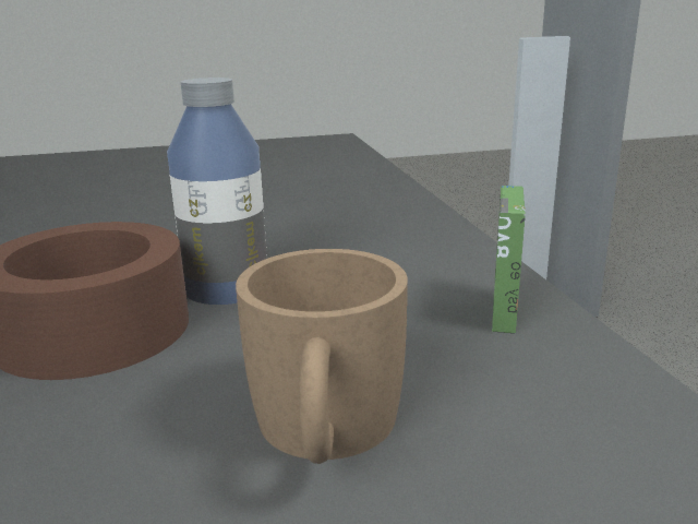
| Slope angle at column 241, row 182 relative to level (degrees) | 90° |
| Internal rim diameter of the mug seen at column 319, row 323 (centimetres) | 6.1cm |
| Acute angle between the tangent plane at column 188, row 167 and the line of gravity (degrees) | 0° |
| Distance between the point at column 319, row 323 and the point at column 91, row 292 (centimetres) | 13.8cm |
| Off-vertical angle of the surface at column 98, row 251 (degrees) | 0° |
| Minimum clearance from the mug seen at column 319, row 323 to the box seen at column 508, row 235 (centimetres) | 8.2cm |
